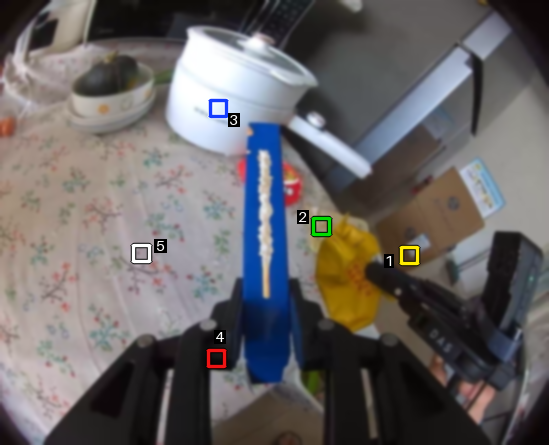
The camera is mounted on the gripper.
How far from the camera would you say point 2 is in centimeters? 37.0 cm.
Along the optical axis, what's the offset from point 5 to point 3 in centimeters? 4.2 cm.
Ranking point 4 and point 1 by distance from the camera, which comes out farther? Point 1.
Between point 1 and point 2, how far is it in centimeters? 89.8 cm.
